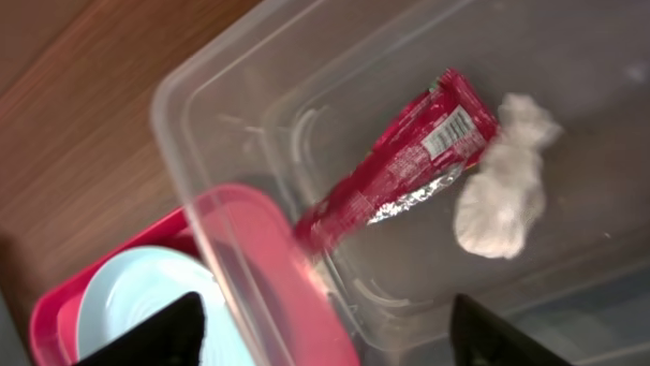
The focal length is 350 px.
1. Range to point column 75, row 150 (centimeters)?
Close to 32.0 cm.
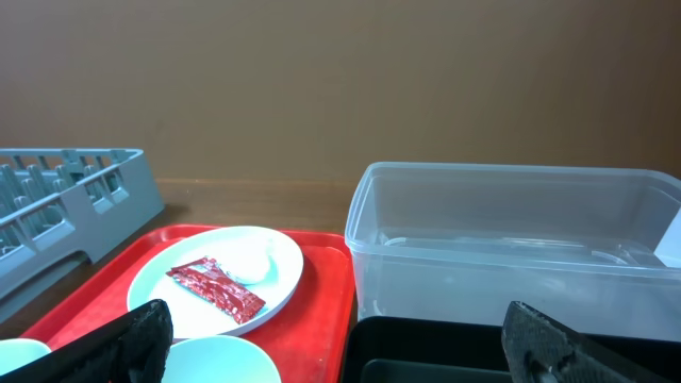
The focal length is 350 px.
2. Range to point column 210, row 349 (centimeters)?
Close to 25.5 cm.
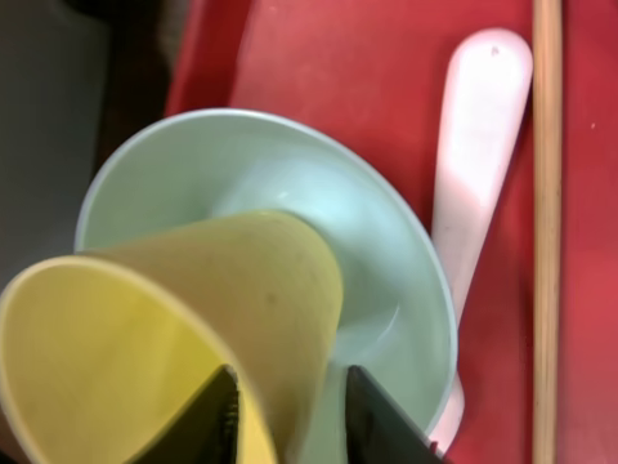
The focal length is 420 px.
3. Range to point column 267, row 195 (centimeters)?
Close to 14.2 cm.
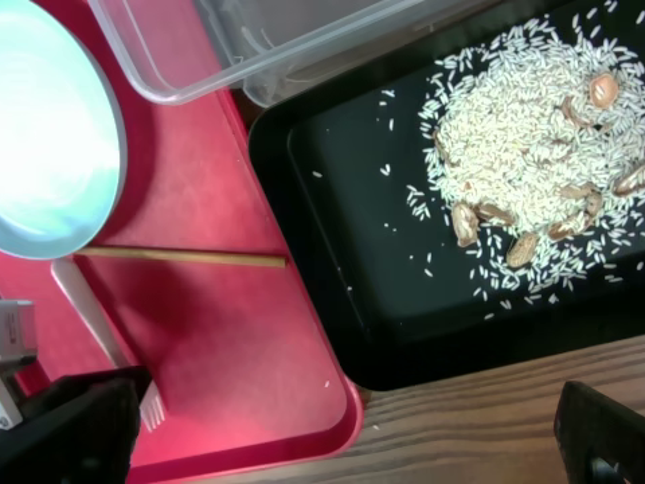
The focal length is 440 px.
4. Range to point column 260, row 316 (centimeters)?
Close to 32.7 cm.
